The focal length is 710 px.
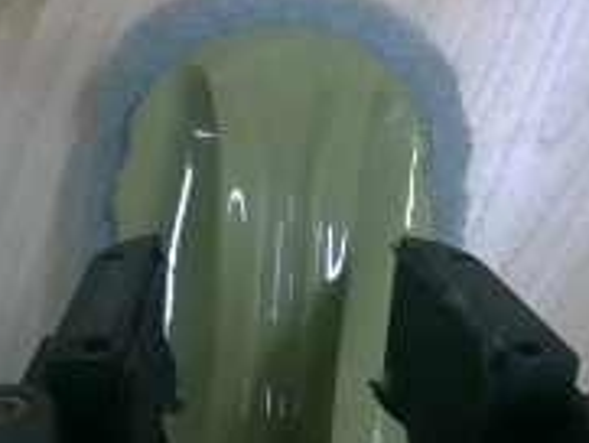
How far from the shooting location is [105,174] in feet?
0.521

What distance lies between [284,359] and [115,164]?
0.071m

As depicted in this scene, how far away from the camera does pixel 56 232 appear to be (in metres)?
0.162

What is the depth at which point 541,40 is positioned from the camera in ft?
0.562

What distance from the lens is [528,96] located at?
0.171 meters

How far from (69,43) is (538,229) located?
0.384ft

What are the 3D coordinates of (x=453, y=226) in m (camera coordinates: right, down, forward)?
(0.036, 0.001, 0.167)

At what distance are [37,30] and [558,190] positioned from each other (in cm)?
12.6

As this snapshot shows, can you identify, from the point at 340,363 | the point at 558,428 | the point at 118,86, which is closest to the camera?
the point at 558,428

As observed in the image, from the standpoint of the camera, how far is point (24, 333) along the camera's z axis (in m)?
0.161

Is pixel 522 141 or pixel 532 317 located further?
pixel 522 141

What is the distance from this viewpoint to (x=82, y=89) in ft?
0.532

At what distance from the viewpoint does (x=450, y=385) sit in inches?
3.33

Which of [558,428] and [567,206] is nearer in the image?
[558,428]

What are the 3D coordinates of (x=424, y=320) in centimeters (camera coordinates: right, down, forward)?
(1.7, 1.3, 9.4)

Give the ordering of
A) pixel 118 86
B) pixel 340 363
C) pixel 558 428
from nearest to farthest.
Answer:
pixel 558 428, pixel 340 363, pixel 118 86

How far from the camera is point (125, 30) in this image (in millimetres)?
163

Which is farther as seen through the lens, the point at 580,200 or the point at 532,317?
the point at 580,200

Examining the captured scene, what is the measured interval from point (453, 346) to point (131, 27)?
0.370 feet

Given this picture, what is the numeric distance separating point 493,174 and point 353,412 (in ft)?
0.266

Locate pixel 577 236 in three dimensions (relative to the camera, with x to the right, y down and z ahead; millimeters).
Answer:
(65, 4, 173)

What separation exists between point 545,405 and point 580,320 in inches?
4.15

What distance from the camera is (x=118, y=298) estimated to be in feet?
0.280
